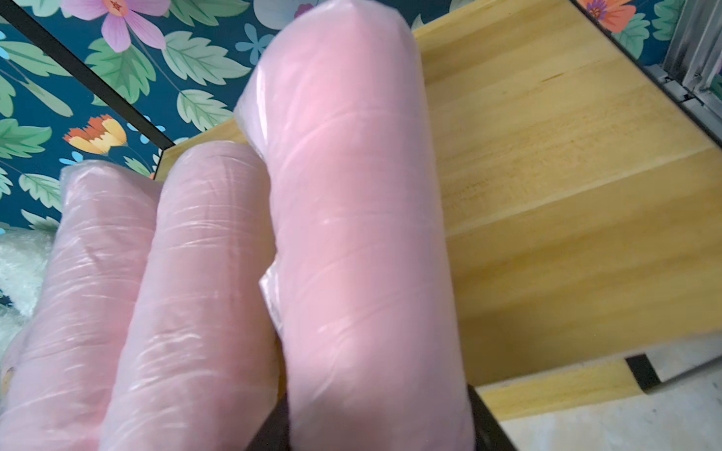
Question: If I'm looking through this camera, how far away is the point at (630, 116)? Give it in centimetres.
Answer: 12.8

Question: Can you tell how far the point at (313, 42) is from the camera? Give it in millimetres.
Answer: 97

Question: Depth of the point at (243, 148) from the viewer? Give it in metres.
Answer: 0.155

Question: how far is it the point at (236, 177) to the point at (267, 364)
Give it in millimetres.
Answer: 73

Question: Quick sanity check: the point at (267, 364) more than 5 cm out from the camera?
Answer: Yes.

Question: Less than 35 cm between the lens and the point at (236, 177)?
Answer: Yes.

